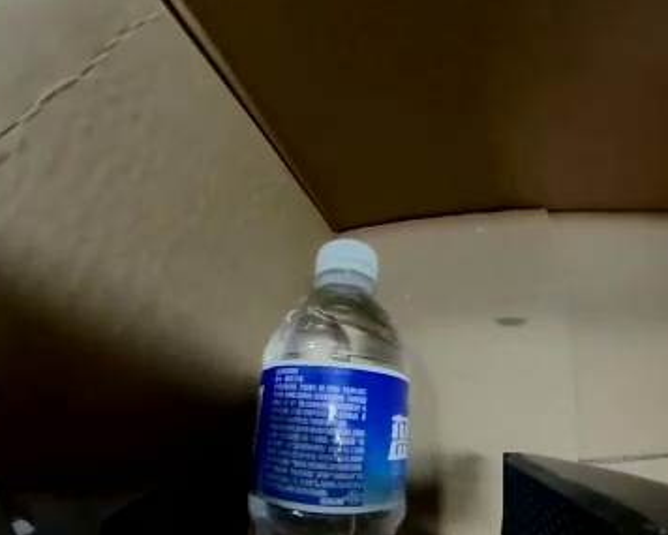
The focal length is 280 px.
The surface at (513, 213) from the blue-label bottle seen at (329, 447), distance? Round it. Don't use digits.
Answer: Sixteen centimetres
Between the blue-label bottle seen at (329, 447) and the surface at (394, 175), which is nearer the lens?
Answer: The blue-label bottle seen at (329, 447)
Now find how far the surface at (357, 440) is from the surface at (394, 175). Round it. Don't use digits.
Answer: Thirteen centimetres
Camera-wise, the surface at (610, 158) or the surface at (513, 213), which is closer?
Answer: The surface at (610, 158)
